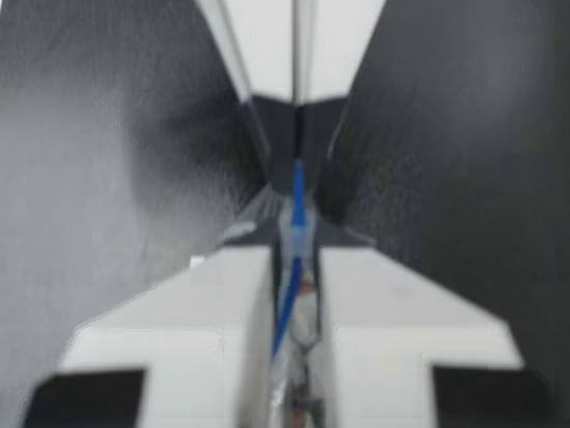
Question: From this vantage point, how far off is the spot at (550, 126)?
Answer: 324 millimetres

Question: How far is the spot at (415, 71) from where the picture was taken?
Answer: 321 millimetres

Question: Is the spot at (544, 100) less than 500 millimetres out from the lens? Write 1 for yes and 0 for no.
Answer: 1

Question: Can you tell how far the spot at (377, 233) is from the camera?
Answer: 299 millimetres

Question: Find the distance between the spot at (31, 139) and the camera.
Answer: 289 millimetres

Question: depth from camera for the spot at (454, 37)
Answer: 329 millimetres

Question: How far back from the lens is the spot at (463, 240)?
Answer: 303 millimetres

